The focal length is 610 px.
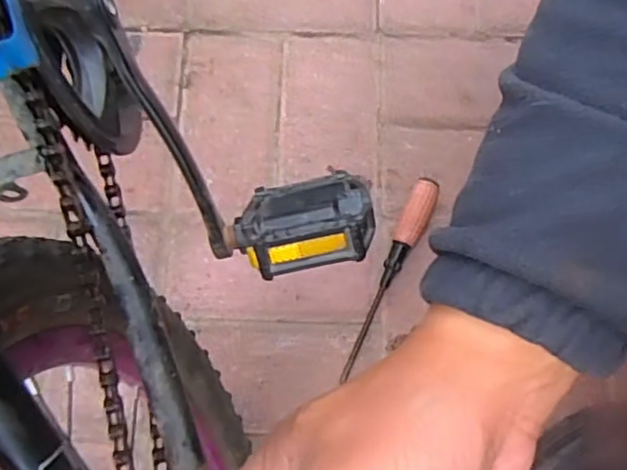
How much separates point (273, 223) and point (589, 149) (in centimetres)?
21.4

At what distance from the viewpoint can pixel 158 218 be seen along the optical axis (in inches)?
22.94

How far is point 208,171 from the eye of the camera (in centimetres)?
59.8

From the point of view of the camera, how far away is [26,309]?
0.255 meters

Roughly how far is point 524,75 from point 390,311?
35.2 cm

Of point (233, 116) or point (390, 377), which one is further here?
point (233, 116)

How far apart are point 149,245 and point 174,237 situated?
2.5 centimetres

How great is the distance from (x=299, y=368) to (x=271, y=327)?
4.6cm

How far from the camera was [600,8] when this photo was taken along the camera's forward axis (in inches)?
8.58

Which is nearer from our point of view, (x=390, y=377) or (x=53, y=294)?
(x=390, y=377)

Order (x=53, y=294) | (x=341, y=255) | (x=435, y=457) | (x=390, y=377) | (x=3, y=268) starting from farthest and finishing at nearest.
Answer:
(x=341, y=255), (x=53, y=294), (x=3, y=268), (x=390, y=377), (x=435, y=457)

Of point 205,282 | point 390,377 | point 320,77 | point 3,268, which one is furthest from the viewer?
point 320,77

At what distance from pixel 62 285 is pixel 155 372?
0.059m

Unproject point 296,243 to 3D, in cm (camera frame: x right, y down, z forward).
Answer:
(-1.0, 0.5, 36.5)

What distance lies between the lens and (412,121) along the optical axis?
614mm

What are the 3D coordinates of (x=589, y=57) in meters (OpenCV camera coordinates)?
(0.098, -0.063, 0.217)

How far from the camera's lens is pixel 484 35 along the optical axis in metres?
0.635

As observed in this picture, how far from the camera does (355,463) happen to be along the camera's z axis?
0.653 ft

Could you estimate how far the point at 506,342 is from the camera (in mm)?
214

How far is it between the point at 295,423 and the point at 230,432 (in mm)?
255

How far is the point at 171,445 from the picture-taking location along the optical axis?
283mm

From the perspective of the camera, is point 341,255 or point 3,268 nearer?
point 3,268

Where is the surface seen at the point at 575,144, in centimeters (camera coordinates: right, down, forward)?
(9.1, -3.1, 21.2)
